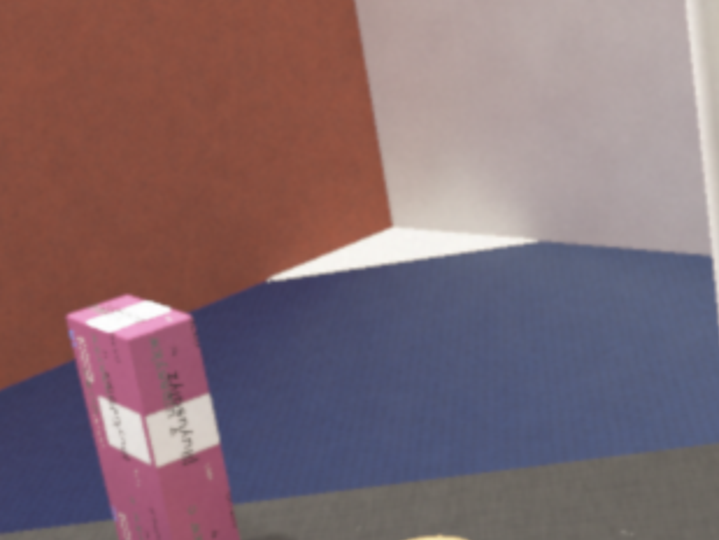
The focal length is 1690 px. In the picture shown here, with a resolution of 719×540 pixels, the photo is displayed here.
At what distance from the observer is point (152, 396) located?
96.0 cm

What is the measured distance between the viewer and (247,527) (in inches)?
43.85

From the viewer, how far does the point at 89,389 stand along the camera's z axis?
1.021 metres

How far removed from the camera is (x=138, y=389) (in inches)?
37.61

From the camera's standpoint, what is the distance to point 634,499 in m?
1.054

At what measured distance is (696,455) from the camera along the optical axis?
110.4cm
